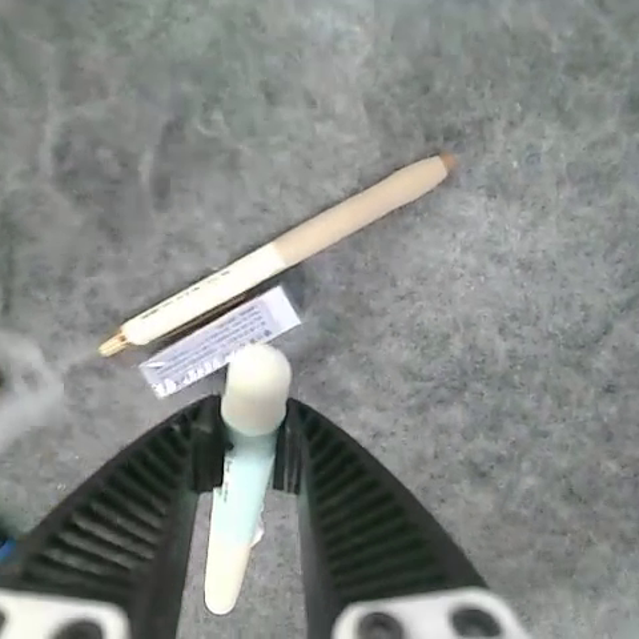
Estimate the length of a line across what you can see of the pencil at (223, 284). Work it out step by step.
Physical size ≈ 15.0 cm
Edge pixels: (99, 353), (450, 161)
Size in pixels = √((450 − 99)² + (353 − 161)²) = 400 px
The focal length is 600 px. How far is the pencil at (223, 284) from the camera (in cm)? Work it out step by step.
Distance from the camera = focal length × physical size / size in pixels = 600 × 15.0 / 400 = 22.5 cm
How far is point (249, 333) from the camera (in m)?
0.216
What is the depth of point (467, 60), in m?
0.199
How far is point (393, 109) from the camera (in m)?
0.204
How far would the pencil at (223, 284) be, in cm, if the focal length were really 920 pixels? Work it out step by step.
Distance from the camera = focal length × physical size / size in pixels = 920 × 15.0 / 400 = 34.5 cm
